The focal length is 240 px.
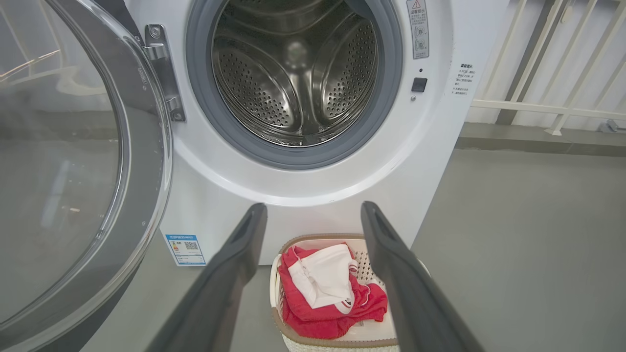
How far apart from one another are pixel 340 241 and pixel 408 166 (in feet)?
0.749

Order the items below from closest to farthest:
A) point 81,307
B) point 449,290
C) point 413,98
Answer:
point 81,307 < point 413,98 < point 449,290

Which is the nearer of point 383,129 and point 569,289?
point 383,129

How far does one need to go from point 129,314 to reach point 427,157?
702 millimetres

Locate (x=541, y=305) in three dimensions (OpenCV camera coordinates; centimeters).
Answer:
(64.7, 34.6, 62.8)

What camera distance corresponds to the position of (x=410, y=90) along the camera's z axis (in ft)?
1.314

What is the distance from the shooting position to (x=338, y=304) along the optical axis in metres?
0.483

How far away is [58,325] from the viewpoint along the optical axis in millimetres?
213

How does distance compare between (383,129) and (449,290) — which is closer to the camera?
(383,129)

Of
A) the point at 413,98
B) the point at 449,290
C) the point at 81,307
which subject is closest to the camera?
the point at 81,307

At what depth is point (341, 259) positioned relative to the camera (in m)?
0.504

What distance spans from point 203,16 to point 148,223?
0.303 m

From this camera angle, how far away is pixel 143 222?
0.285 metres

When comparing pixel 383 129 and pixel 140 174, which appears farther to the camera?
pixel 383 129

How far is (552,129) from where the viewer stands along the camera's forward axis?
1.290 metres

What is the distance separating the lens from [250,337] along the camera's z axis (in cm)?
48.8

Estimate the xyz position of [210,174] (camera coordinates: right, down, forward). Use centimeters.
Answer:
(-20.1, -2.0, 46.3)

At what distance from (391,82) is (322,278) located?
0.390m

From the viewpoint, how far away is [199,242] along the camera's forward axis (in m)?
0.535

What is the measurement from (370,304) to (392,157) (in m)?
0.333

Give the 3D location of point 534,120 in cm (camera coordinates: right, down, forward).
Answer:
(126.7, -36.6, 129.6)

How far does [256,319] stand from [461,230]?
0.761 metres

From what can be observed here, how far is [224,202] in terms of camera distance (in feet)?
1.602
